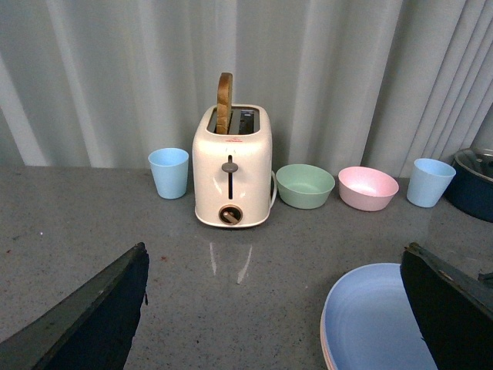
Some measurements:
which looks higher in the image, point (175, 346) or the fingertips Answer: the fingertips
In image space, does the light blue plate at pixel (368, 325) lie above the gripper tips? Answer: nope
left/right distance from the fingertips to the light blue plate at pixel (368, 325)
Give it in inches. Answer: right: 5.7
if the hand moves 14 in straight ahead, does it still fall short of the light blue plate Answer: nope
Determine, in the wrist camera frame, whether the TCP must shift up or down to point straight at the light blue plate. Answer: down
